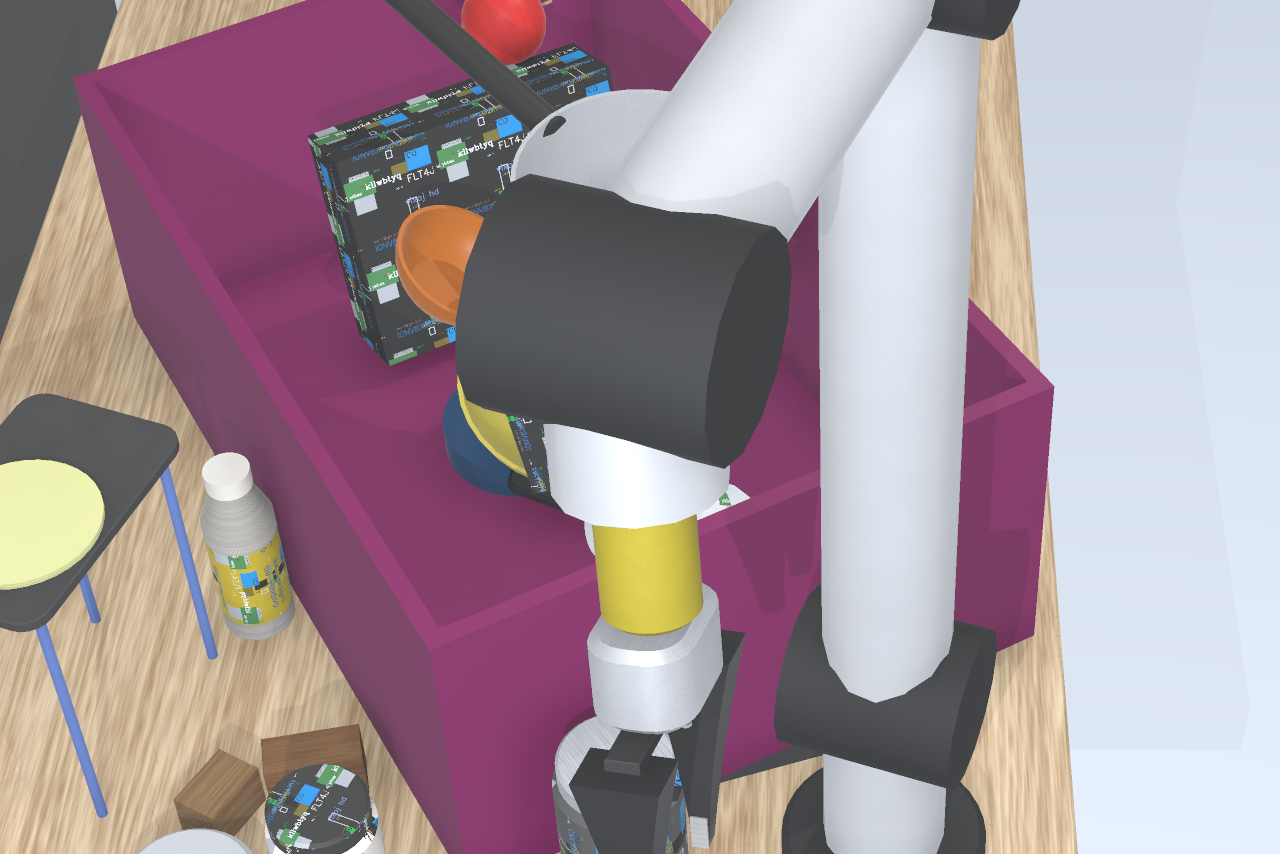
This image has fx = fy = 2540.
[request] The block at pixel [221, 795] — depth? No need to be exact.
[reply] Approximately 1.5 metres.
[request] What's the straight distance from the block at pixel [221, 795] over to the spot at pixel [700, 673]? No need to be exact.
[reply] Approximately 0.6 metres.
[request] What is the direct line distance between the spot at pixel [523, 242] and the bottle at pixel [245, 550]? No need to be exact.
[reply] Approximately 0.7 metres.
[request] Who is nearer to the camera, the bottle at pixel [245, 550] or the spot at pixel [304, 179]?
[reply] The bottle at pixel [245, 550].
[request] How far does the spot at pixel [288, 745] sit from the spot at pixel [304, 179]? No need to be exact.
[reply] Approximately 0.5 metres.
